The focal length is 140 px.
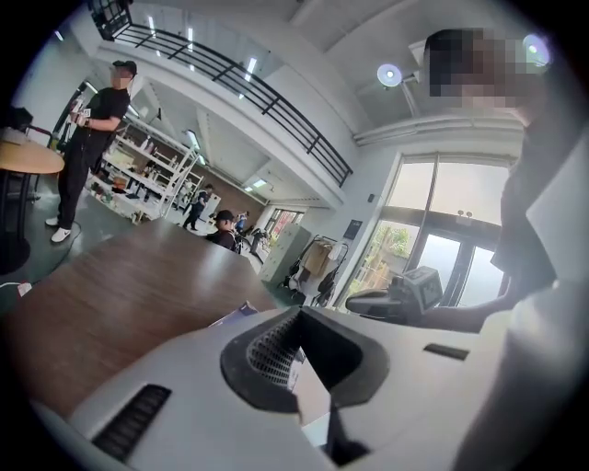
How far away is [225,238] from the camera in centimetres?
144.9

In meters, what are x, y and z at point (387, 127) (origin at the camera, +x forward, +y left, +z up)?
(2.616, -2.323, 2.806)

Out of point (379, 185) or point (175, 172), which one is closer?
point (175, 172)

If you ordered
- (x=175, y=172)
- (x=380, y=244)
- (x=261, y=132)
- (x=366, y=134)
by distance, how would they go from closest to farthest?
(x=175, y=172)
(x=261, y=132)
(x=380, y=244)
(x=366, y=134)

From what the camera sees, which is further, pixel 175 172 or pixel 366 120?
pixel 366 120

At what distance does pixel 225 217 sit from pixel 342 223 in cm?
253.6

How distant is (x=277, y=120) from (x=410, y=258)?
366.5 centimetres

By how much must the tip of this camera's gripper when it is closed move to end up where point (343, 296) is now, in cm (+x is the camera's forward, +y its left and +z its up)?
(255.8, -96.3, -117.9)

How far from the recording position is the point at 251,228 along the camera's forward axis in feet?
18.805

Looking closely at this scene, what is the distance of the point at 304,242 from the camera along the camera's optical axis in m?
3.717

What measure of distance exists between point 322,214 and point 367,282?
84.70 inches

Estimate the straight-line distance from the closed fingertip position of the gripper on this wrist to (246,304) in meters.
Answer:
0.385

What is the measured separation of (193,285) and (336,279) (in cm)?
256.1

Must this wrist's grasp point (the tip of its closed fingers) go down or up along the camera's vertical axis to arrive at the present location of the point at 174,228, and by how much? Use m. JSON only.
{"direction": "up", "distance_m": 0.114}

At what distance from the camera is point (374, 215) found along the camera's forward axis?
2.670 m

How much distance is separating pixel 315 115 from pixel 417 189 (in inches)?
119.43

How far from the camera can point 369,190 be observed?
294.6cm

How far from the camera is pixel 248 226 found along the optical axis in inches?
236.72

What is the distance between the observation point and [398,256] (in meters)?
2.277

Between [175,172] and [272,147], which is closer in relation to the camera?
[175,172]

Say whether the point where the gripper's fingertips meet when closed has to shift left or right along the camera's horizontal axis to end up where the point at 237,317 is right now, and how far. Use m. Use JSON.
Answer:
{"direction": "left", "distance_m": 0.185}

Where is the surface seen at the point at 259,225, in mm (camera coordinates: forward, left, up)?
(5828, 1611, 486)

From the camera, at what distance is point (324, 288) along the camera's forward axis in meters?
2.326

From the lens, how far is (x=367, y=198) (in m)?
2.902

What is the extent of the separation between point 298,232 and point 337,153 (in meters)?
2.337

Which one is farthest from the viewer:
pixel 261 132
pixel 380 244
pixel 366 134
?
pixel 366 134

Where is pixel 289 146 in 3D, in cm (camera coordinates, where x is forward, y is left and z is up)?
(242.5, 14.1, 176.2)
